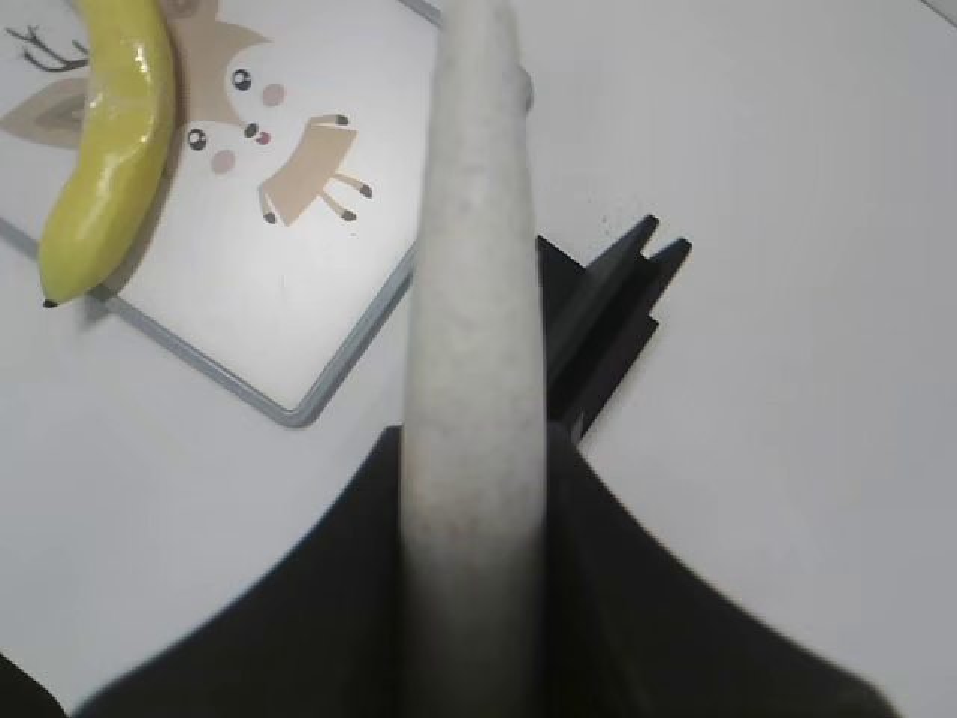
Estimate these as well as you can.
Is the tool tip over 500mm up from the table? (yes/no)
no
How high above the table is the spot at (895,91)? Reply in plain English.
The spot at (895,91) is 0mm above the table.
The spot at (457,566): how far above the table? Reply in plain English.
Measured up from the table, the spot at (457,566) is at 285mm.
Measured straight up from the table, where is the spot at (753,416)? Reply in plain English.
Measured up from the table, the spot at (753,416) is at 0mm.
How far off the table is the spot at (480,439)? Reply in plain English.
The spot at (480,439) is 285mm above the table.
